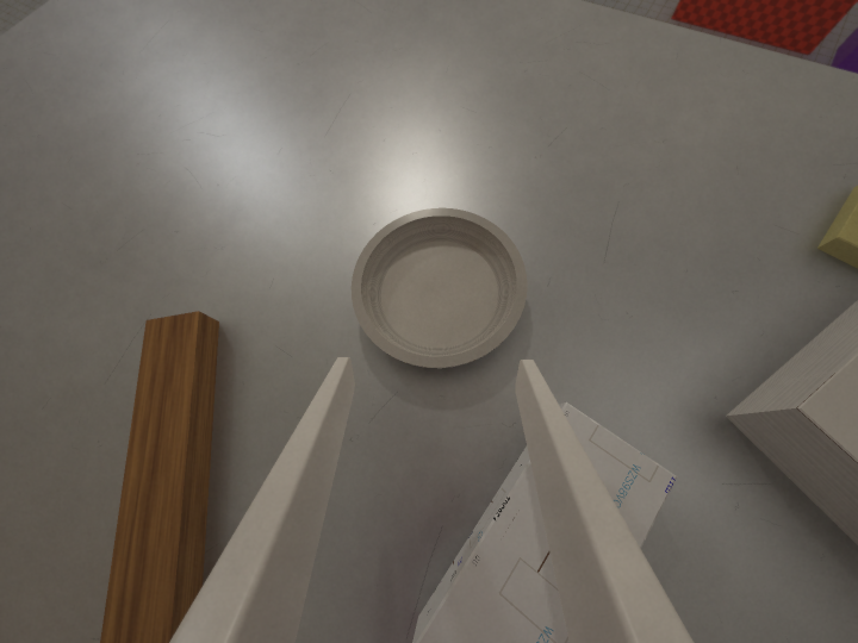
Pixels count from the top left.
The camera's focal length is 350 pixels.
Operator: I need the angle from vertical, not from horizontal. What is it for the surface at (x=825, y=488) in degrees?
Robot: 0 degrees.
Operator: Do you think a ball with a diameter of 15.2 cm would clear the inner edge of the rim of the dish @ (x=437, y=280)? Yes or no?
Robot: No.
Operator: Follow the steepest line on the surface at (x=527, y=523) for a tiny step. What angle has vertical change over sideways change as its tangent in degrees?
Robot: 0 degrees.
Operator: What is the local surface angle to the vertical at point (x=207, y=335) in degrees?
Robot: 0 degrees.
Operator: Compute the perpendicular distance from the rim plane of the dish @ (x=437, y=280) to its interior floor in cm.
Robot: 1.2 cm.
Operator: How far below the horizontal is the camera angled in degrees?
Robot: 70 degrees.
